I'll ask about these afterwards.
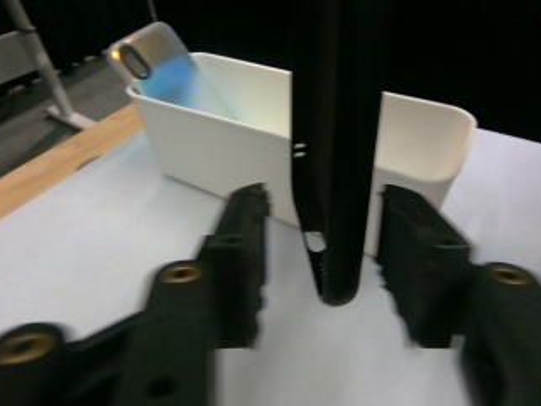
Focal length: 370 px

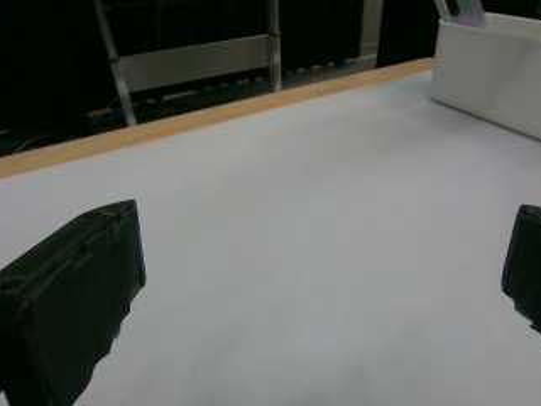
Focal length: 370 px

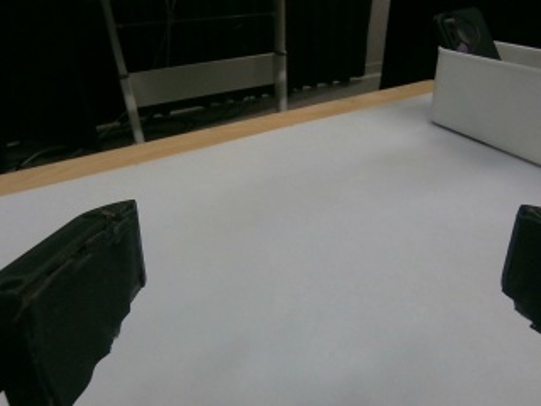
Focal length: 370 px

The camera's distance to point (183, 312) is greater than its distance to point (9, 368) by 7.2 inches.
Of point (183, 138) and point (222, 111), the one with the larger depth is point (222, 111).
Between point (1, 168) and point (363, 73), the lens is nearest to point (1, 168).
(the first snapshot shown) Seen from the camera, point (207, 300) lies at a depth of 2.6 inches.
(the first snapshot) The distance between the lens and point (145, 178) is 15.0 inches.
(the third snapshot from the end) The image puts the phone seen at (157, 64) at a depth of 13.2 inches.
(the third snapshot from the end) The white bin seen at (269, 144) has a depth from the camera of 10.5 inches.
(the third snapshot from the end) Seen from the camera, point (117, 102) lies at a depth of 72.8 inches.
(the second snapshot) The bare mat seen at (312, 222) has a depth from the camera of 11.1 inches.
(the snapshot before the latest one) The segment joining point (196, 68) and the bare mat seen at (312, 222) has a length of 64.4 inches.
